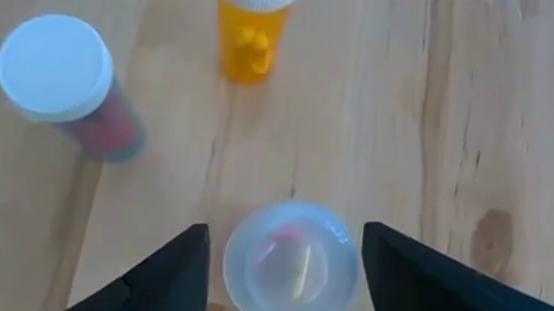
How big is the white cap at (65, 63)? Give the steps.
Physical size: about 2.6 cm
Endpoints: (5, 94), (104, 44)
Apparent size = sqrt((104 - 5)^2 + (94 - 44)^2) = 111 px
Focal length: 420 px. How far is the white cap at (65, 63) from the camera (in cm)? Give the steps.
Depth = focal length * physical size / apparent size = 420 * 2.6 / 111 = 9.8 cm
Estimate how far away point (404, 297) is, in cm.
8.3
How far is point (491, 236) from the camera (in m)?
0.161
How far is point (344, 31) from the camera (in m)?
0.176
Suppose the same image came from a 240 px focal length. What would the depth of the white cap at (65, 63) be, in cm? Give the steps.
Depth = focal length * physical size / apparent size = 240 * 2.6 / 111 = 5.6 cm
